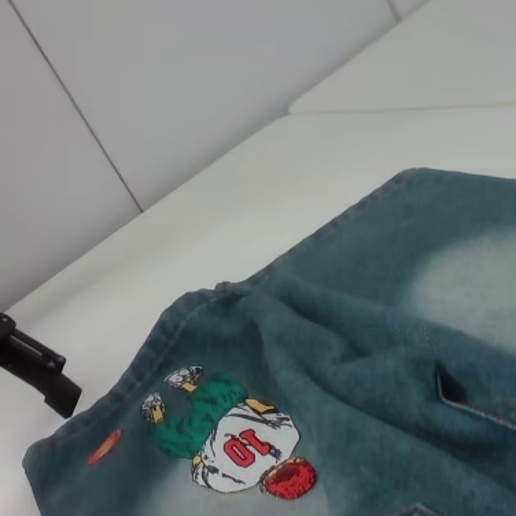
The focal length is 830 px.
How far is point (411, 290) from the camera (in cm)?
48.7
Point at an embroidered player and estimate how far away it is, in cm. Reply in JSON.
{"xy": [239, 441], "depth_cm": 44.2}
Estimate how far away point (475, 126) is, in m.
0.638
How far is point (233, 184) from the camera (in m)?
0.820
